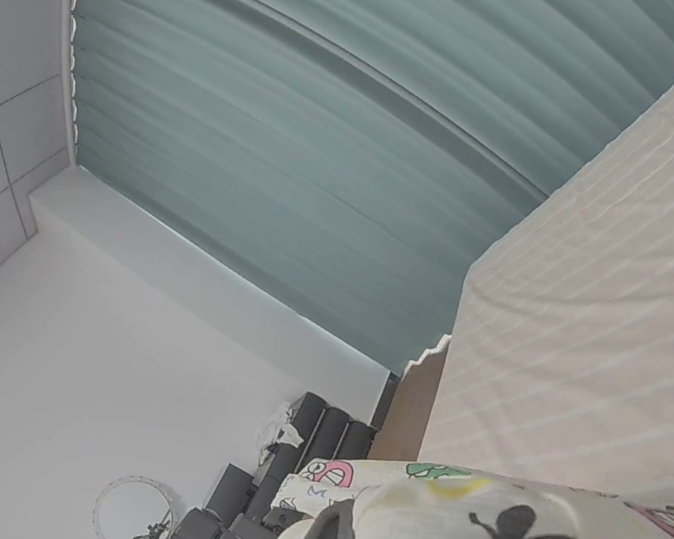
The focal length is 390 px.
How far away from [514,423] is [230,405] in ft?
6.885

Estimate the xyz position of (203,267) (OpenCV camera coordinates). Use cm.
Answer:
(-91.8, -2.3, 258.9)

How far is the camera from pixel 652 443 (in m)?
0.395

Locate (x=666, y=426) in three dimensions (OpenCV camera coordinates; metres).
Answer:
(0.448, 0.205, 0.390)

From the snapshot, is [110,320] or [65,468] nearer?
[65,468]

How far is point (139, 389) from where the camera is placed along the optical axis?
7.402ft

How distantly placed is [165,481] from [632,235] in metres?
2.537

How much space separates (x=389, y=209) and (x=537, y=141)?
29.20 inches

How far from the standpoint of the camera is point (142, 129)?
213.3cm

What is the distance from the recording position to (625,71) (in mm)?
1047

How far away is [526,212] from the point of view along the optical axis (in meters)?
1.536

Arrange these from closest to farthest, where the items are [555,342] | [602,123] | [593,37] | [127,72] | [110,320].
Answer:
[555,342] < [593,37] < [602,123] < [127,72] < [110,320]

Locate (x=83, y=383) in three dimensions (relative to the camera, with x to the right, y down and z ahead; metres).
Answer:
(-1.641, 0.703, 2.146)

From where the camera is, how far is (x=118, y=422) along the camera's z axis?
210.8cm

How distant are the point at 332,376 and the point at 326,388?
0.330 ft

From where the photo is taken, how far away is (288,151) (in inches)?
72.67

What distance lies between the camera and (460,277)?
6.348 feet

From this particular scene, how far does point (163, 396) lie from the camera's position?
2.290 meters

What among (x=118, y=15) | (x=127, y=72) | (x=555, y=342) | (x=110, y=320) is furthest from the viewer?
(x=110, y=320)

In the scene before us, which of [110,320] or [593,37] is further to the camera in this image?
[110,320]

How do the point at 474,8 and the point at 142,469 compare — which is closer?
the point at 474,8

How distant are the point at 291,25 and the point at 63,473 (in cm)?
264.7

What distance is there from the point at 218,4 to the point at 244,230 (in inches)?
50.16
